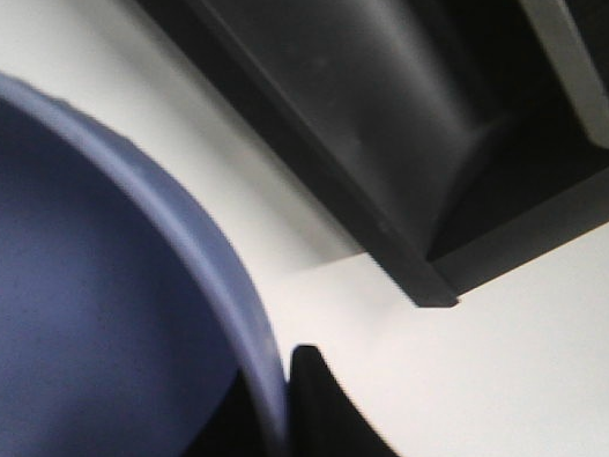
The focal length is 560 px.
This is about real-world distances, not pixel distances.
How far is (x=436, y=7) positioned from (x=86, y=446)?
0.267m

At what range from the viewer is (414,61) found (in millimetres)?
321

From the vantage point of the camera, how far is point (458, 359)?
0.505m

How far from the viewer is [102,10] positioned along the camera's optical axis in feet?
0.997

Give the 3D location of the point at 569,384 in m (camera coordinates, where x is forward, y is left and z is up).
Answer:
(0.542, -0.248, -0.146)

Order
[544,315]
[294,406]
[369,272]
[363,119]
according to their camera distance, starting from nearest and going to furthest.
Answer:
[294,406]
[363,119]
[369,272]
[544,315]

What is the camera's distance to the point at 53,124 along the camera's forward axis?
0.105 m

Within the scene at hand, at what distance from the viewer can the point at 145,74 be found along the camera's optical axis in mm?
327

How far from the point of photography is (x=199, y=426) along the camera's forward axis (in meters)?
0.140

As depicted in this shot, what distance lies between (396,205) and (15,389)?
23.6 centimetres

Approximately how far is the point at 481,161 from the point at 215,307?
282 mm

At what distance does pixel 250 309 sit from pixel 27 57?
277 millimetres

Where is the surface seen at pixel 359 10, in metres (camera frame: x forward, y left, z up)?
(0.301, -0.029, 0.114)

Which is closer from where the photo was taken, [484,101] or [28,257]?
[28,257]

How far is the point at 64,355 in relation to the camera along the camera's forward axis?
0.153 m

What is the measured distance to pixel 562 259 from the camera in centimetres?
44.9

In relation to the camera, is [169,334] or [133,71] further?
[133,71]

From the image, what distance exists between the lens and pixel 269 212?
392mm

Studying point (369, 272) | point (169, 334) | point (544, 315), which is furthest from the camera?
point (544, 315)

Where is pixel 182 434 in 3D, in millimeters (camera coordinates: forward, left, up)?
(143, 31, -52)

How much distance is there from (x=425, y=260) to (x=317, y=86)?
0.121m

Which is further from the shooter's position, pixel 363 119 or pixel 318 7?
pixel 363 119

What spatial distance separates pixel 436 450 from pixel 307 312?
0.245 m
